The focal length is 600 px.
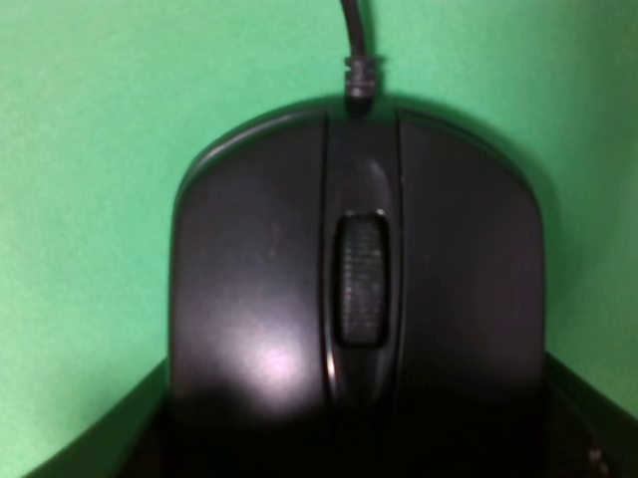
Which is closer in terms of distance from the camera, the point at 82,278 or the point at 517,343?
the point at 517,343

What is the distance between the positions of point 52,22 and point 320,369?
0.227 ft

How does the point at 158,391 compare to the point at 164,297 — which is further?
the point at 164,297

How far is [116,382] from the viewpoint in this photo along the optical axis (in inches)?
4.81

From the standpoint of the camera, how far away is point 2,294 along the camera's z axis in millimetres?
114

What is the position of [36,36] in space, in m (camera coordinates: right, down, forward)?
(-0.046, -0.033, 0.098)

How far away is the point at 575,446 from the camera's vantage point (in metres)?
0.076

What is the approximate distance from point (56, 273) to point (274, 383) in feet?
0.174

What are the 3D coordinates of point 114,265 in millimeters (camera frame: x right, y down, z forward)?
(-39, 4, 113)

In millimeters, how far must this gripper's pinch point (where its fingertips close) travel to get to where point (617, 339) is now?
57

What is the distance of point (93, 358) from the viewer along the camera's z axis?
0.394 ft

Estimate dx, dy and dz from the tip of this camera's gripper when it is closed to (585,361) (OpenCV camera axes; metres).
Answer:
(0.050, -0.006, 0.002)

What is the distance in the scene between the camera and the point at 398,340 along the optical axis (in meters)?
0.084

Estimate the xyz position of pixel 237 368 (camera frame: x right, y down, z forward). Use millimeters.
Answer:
(-12, 18, 85)

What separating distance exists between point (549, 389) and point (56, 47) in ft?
0.302

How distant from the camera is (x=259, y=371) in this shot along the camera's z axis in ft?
0.278

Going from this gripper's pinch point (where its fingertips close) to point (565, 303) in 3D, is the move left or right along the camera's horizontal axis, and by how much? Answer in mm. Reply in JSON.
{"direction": "right", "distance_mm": 44}

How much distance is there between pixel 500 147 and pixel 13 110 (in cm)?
8.4

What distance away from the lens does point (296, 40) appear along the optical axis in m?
0.100

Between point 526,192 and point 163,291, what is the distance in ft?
0.222

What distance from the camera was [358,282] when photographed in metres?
0.084

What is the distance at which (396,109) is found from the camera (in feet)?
0.297

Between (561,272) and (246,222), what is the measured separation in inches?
2.60

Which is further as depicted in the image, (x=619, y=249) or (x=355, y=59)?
(x=619, y=249)
